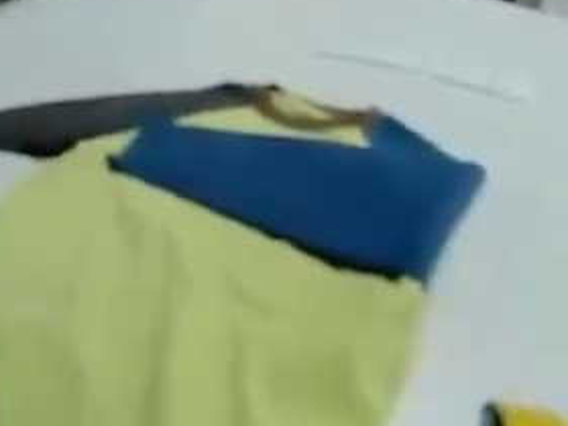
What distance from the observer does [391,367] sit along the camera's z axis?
210 mm

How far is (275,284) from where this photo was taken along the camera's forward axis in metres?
0.26

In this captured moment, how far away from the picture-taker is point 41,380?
20.8cm

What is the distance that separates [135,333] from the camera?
0.23 meters

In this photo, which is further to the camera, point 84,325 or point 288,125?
point 288,125

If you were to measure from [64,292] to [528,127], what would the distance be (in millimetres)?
453

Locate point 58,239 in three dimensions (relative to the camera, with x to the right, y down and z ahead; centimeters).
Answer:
(-17.0, 2.1, 29.2)

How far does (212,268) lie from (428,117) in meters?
0.28

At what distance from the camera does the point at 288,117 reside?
41.0cm

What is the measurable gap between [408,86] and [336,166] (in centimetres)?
20.1

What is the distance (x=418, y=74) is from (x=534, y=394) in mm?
409

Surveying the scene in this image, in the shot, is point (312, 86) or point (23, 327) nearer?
point (23, 327)

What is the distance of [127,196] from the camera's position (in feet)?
1.05

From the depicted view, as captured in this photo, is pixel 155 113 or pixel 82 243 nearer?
pixel 82 243

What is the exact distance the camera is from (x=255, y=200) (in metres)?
0.31

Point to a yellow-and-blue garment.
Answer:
(172,351)

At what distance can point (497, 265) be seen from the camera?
0.839 ft

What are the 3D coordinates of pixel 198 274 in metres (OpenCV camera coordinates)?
(-0.053, 0.038, 0.261)
